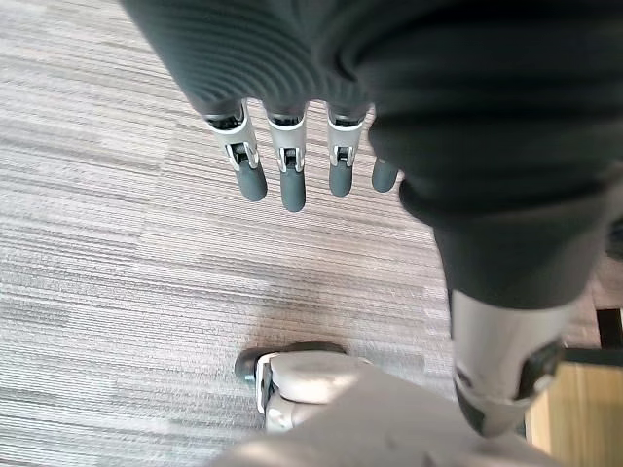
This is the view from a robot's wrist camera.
(1) How far is pixel (196, 176) located from pixel (29, 409)?
[A] 22 centimetres
[B] 84 centimetres
[C] 43 centimetres
[D] 12 centimetres
Solution: [C] 43 centimetres
(2) How far is pixel (205, 241) located from pixel (18, 252)?
[A] 13 centimetres
[B] 29 centimetres
[C] 19 centimetres
[D] 43 centimetres
Solution: [B] 29 centimetres
(3) How far is pixel (201, 403) located from pixel (136, 39)?
[A] 71 centimetres
[B] 35 centimetres
[C] 147 centimetres
[D] 17 centimetres
Solution: [A] 71 centimetres
(4) Pixel (18, 252) — depth?
[A] 47 centimetres
[B] 21 centimetres
[C] 32 centimetres
Solution: [A] 47 centimetres
(5) distance from camera to pixel (352, 307)?
[A] 52 centimetres
[B] 113 centimetres
Solution: [A] 52 centimetres
(6) Which is further into the scene, pixel (205, 241) or pixel (136, 39)?
[A] pixel (205, 241)
[B] pixel (136, 39)
Solution: [B] pixel (136, 39)
(7) Depth estimate for pixel (29, 409), please.
[A] 80 centimetres
[B] 42 centimetres
Solution: [B] 42 centimetres
